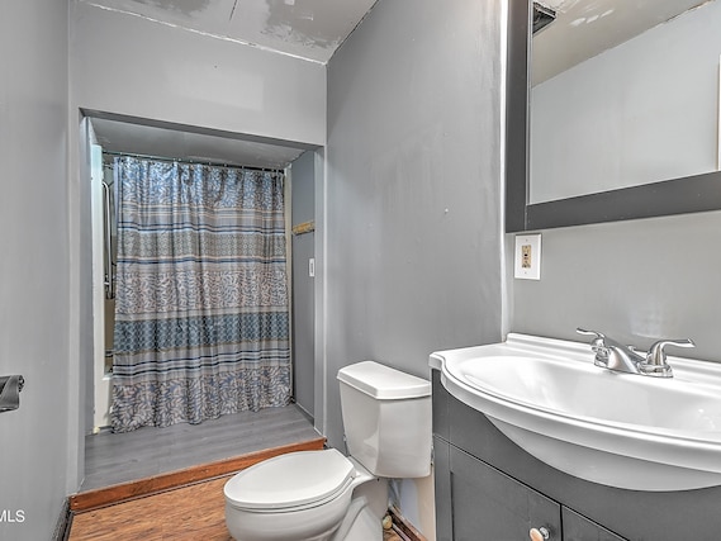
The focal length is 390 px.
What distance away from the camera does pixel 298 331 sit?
10.3ft

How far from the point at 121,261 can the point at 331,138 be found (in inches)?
67.4

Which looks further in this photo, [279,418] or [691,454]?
[279,418]

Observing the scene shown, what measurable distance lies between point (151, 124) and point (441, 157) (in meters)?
1.52

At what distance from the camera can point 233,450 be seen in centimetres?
234

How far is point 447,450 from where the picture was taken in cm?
94

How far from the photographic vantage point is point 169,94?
201 centimetres

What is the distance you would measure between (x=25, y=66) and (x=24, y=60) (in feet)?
0.06

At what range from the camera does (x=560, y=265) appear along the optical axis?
1.10 metres

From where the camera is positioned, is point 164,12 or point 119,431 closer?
point 164,12

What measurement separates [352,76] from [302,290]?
158cm

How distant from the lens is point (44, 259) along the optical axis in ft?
4.53

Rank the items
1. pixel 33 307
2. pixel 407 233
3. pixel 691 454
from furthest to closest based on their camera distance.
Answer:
1. pixel 407 233
2. pixel 33 307
3. pixel 691 454

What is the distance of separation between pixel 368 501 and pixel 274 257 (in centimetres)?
206

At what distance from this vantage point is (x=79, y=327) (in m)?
1.85

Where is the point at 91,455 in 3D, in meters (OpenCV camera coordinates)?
(-1.55, 1.07, 2.27)

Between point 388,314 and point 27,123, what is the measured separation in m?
1.41

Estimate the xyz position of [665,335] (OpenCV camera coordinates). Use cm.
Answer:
(69, 15, 87)

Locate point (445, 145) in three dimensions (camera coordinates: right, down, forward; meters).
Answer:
(0.31, -0.46, 1.44)

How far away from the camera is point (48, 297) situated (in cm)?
143

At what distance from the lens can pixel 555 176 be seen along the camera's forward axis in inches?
44.1

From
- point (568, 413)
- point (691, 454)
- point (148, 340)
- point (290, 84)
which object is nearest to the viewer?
point (691, 454)

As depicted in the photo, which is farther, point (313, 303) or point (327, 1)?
point (313, 303)
